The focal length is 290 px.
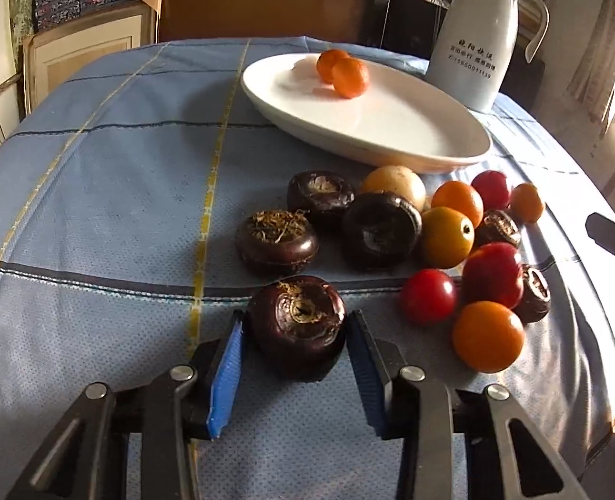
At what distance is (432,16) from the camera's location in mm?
831

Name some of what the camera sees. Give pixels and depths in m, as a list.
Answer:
- dark chestnut (299, 324): 0.112 m
- bench (87, 200): 0.161 m
- white plate (397, 133): 0.265 m

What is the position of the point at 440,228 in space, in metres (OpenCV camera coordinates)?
(0.073, -0.012, 0.150)

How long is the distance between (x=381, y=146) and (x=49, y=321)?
22.1 cm

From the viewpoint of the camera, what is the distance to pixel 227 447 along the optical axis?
3.74 inches

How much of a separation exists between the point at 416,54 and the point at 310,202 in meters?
1.23

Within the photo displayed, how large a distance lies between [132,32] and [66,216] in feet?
3.49

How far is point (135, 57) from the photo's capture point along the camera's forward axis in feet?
1.20

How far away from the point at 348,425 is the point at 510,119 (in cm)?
60.4

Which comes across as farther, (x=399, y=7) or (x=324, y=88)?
(x=399, y=7)

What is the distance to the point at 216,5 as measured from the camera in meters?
0.77

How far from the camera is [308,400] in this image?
0.11 metres

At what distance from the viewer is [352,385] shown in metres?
0.12

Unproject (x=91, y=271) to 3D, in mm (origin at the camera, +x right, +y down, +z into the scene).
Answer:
(-120, 13, 131)

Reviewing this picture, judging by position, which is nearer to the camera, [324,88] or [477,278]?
[477,278]

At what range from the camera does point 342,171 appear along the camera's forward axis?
0.705ft

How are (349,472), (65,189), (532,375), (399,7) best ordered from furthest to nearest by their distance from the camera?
(399,7) → (65,189) → (532,375) → (349,472)

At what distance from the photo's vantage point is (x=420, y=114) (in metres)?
0.31
